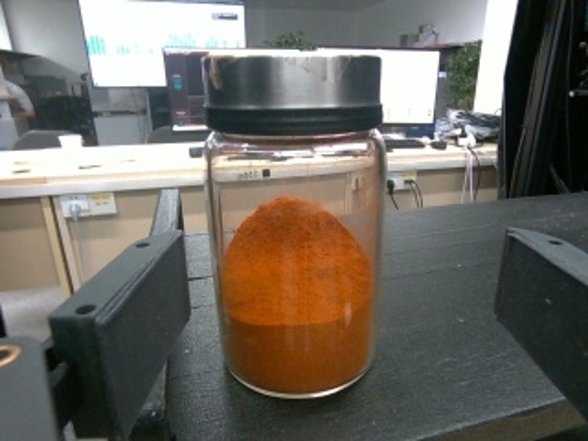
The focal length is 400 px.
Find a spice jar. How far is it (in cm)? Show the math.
Position in the image: (294, 151)
Endpoints: (293, 53), (299, 398)
Size in pixels = sqrt((299 - 293)^2 + (398 - 53)^2) = 345 px
Actual size ≈ 12.8 cm
Distance = focal length * actual size / size in pixels = 400 * 12.8 / 345 = 14.8 cm
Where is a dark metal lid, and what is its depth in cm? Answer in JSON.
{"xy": [293, 109], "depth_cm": 12.9}
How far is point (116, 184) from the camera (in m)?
1.31
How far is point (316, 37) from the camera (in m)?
5.71
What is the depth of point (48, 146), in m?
2.04
